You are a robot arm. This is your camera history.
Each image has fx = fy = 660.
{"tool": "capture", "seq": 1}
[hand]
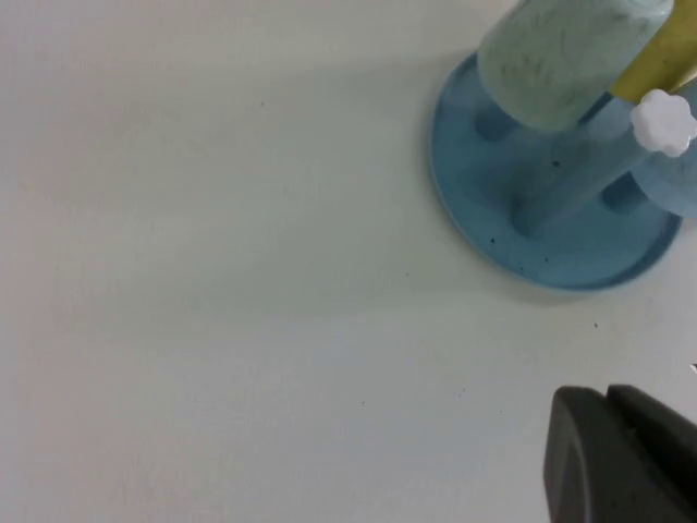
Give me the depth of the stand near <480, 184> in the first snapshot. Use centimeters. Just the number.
47.2
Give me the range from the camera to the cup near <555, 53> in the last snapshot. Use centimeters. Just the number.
35.7
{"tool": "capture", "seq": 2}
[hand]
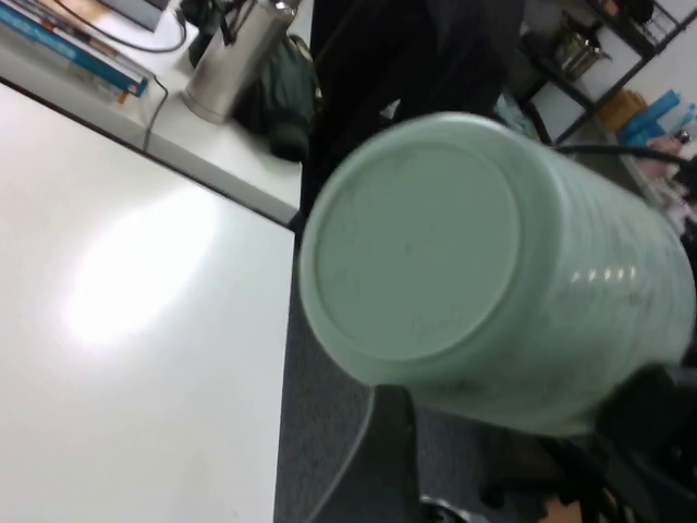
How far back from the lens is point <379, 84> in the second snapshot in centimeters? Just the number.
127.2
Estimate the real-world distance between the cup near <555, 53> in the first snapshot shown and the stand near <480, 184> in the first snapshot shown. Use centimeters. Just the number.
12.8
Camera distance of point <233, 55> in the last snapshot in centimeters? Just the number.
82.7
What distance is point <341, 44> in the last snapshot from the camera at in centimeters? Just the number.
123.5
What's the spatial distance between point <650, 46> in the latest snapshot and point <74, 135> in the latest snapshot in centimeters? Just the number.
307.8
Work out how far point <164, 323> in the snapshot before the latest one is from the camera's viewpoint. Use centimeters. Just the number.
39.8
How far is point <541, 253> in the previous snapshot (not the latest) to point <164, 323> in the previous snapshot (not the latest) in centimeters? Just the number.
25.7
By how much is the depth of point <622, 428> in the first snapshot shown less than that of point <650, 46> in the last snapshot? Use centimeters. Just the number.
303.5
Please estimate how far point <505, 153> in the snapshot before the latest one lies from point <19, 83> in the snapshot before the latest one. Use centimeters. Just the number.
33.7
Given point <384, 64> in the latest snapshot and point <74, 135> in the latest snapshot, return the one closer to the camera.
point <74, 135> in the latest snapshot
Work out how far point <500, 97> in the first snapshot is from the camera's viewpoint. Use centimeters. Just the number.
40.2
